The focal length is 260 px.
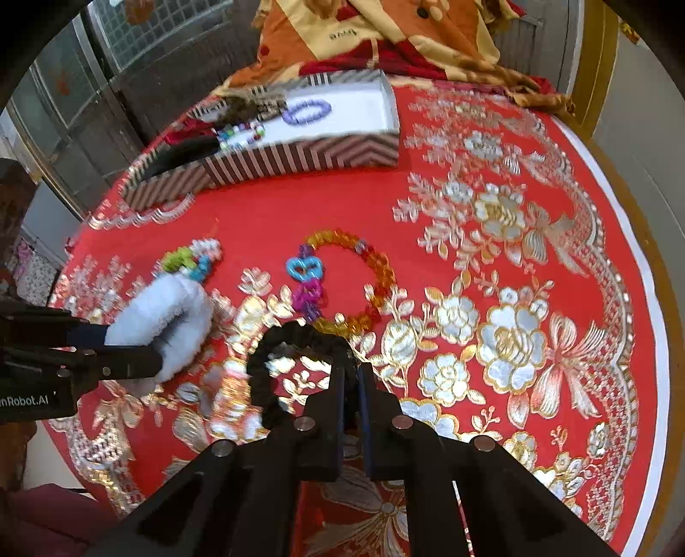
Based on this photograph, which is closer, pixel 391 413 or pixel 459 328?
pixel 391 413

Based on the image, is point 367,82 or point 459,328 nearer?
point 459,328

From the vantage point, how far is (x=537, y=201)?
7.04 inches

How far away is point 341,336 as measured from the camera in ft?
0.465

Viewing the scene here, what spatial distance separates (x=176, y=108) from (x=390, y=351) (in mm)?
1209

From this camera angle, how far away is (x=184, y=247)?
173 millimetres

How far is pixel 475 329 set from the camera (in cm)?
14.0

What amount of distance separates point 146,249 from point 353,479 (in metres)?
0.271

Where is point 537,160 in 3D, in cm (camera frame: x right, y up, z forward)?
(21.9, 16.4, 20.7)

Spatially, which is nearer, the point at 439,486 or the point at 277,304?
the point at 439,486

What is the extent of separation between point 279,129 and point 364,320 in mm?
271

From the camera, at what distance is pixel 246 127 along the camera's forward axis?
27.9 cm

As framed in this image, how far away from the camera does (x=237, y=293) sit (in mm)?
171

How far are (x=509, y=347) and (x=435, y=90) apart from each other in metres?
0.408

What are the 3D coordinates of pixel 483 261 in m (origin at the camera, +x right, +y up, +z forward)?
(0.093, 0.029, 0.159)

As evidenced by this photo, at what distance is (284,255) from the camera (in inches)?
7.06

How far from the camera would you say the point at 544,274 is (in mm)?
148

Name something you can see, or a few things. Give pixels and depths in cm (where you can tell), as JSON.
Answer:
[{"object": "open box", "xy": [308, 156], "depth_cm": 20.1}, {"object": "bead ring", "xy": [306, 111]}, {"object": "heart-link bracelet", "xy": [346, 282]}, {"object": "bench", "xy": [535, 180], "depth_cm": 19.2}, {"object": "scrunchie", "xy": [274, 364], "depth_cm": 14.6}]
